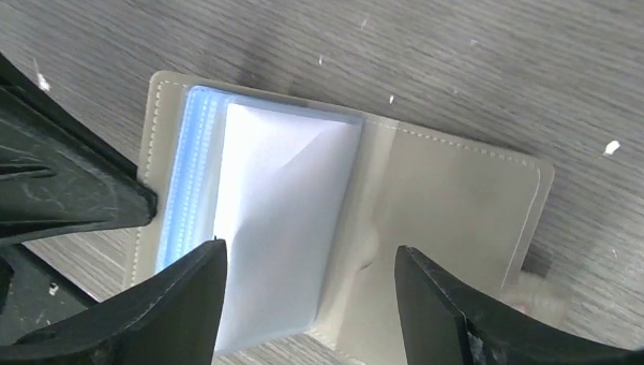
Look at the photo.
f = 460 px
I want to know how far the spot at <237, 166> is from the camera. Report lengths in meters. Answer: 0.156
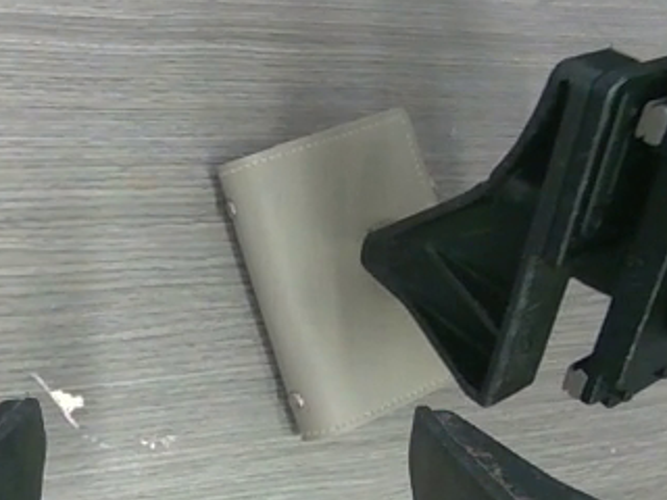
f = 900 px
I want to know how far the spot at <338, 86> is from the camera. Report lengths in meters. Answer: 0.351
